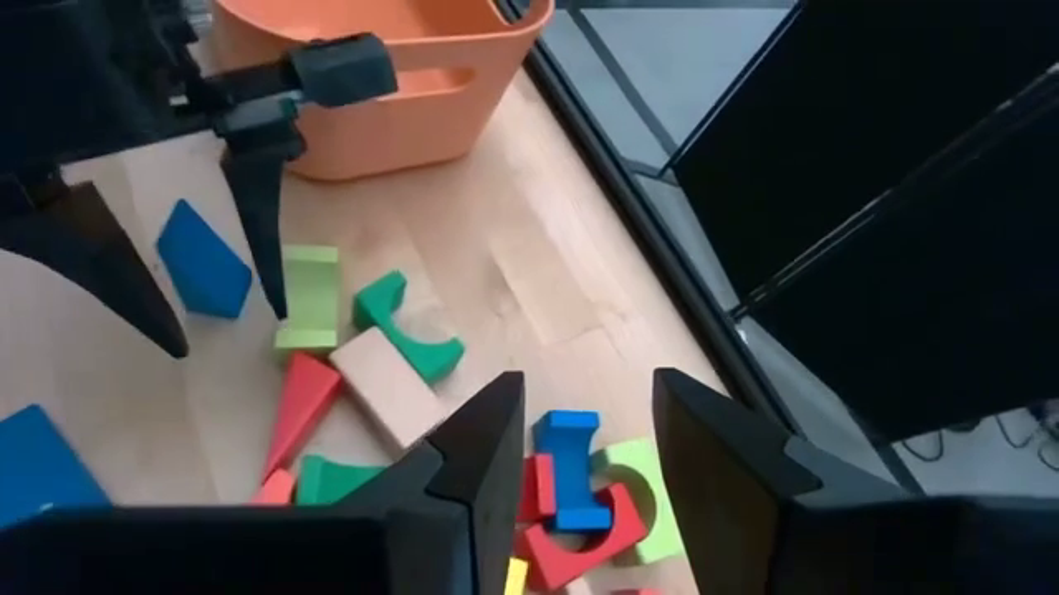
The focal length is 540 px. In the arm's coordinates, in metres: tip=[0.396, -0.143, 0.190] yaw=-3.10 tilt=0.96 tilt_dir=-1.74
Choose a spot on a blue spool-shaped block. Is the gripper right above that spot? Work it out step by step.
Blue spool-shaped block: at (566, 468)
Where the gripper would land: (445, 537)
Error right in the picture ≈ 0.063 m
Error up in the picture ≈ 0.036 m
Picture right, in the arm's axes = (cos(yaw), sin(yaw)) = (cos(-3.10), sin(-3.10)) = (-0.999, -0.042)
Picture up, in the arm's axes = (-sin(yaw), cos(yaw)) = (0.042, -0.999)
Move = error right × picture right + error up × picture up = 0.063 × (-0.999, -0.042) + 0.036 × (0.042, -0.999) = (-0.061, -0.039) m
New position = tip + move = (0.396, -0.143) + (-0.061, -0.039) = (0.335, -0.182) m
Length of the move = √((-0.061)² + (-0.039)²) = 0.072 m
Lined up (within 0.02 m)? 0.072 ≥ 0.02, so no
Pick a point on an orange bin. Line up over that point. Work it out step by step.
Orange bin: at (394, 128)
Where the gripper would land: (445, 537)
Error right in the picture ≈ -0.058 m
Error up in the picture ≈ 0.217 m
Picture right, in the arm's axes = (cos(yaw), sin(yaw)) = (cos(-3.10), sin(-3.10)) = (-0.999, -0.042)
Picture up, in the arm's axes = (-sin(yaw), cos(yaw)) = (0.042, -0.999)
Move = error right × picture right + error up × picture up = -0.058 × (-0.999, -0.042) + 0.217 × (0.042, -0.999) = (0.067, -0.214) m
New position = tip + move = (0.396, -0.143) + (0.067, -0.214) = (0.463, -0.357) m
Length of the move = √(0.067² + (-0.214)²) = 0.224 m
Lined up already (within 0.02 m)? 0.224 ≥ 0.02, so no
